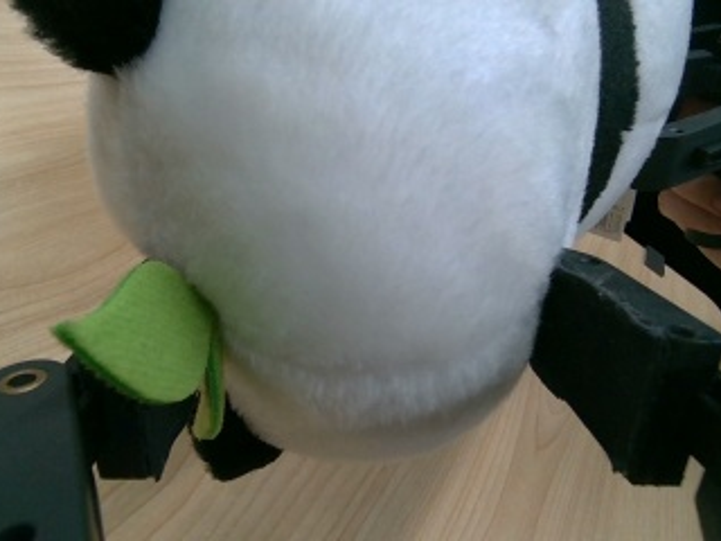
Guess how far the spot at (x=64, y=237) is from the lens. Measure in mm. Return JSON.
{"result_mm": 205}
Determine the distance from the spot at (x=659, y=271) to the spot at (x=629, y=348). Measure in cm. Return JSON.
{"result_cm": 48.8}
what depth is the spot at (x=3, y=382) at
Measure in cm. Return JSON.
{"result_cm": 6.2}
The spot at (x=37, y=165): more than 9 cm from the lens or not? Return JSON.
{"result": true}
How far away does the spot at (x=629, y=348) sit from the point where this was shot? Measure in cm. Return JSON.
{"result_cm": 7.1}
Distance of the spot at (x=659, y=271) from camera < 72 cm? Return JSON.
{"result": true}
